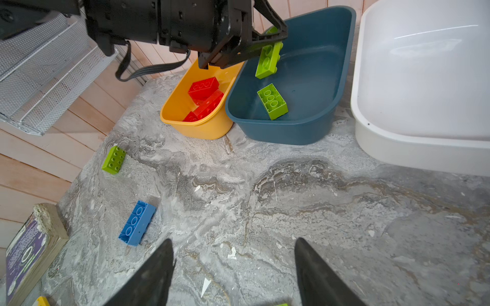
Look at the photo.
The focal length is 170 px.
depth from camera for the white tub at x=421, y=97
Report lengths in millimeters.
Roughly 223 mm.

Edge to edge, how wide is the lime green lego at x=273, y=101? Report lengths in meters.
Roughly 0.034 m.

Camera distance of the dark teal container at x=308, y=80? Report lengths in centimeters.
Roughly 32.3 cm.

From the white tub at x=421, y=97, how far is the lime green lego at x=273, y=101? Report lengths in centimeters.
Roughly 19.3 cm.

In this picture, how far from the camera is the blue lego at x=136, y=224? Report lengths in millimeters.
Roughly 294 mm.

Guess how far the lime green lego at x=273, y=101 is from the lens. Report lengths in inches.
Roughly 11.8 in.

